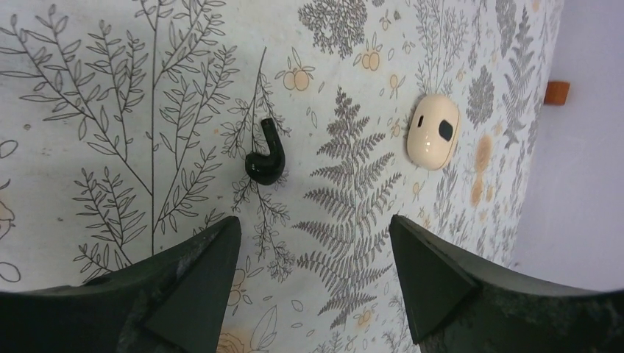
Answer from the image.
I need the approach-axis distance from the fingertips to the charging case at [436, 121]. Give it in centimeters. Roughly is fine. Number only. 9
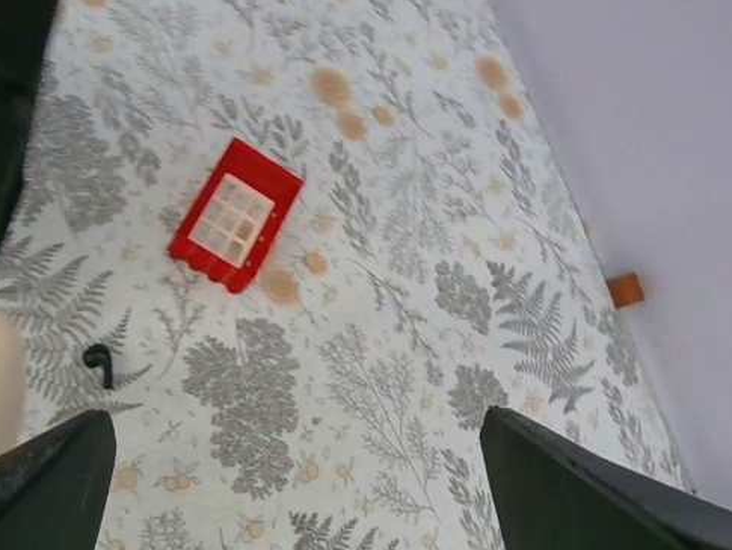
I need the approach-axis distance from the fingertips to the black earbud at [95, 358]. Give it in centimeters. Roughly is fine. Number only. 19
